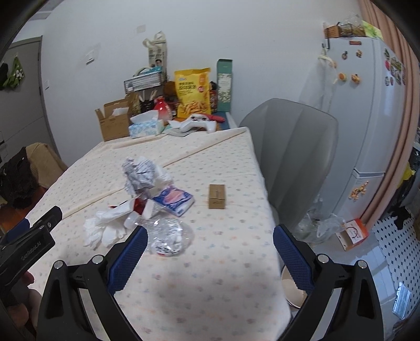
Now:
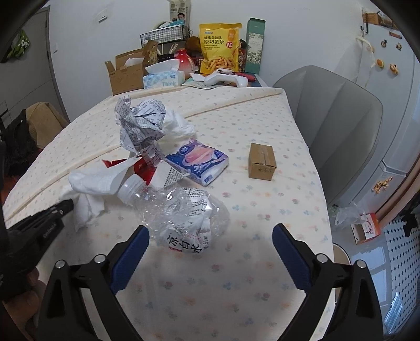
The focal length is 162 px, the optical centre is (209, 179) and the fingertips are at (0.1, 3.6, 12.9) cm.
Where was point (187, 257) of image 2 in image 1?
[168, 259]
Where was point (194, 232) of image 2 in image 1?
[171, 243]
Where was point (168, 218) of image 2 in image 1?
[155, 236]
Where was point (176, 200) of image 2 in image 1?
[160, 225]
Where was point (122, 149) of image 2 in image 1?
[120, 192]
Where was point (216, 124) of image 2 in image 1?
[188, 169]
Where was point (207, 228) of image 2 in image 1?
[179, 240]
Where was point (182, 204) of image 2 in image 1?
[163, 228]
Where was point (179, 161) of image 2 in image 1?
[161, 201]
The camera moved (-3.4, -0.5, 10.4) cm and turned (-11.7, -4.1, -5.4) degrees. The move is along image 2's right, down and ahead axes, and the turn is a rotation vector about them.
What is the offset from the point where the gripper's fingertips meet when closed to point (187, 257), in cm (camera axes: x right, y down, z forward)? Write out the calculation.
Match in image 1: (168, 259)
Lens distortion: too large to triangulate
Estimated depth ≈ 14.2 cm
Right of the camera ≈ -2.2 cm
Down from the camera ≈ 7.5 cm
From the fingertips = (right, down, depth) - fingertips = (-2.2, 7.5, 14.2) - (0.1, 3.6, 12.9) = (-2.3, 3.9, 1.3) cm
Between the fingers? no
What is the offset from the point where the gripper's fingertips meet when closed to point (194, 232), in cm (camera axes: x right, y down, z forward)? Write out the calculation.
Match in image 1: (171, 243)
Lens distortion: too large to triangulate
Estimated depth ≈ 13.9 cm
Right of the camera ≈ -1.4 cm
Down from the camera ≈ 4.7 cm
From the fingertips = (right, down, depth) - fingertips = (-1.4, 4.7, 13.9) - (0.1, 3.6, 12.9) = (-1.5, 1.1, 1.0) cm
Between the fingers? maybe
